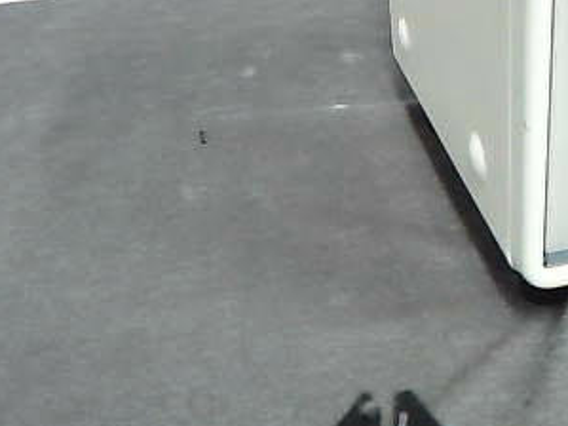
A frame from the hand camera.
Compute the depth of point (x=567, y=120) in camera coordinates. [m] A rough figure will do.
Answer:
0.25
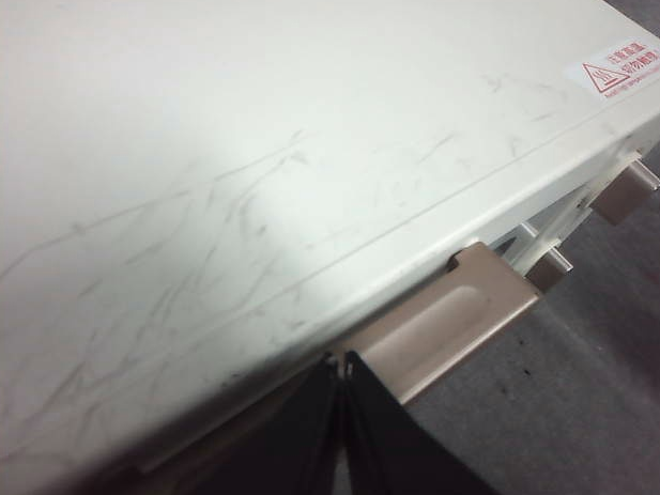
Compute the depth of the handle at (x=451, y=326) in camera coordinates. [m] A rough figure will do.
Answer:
0.14
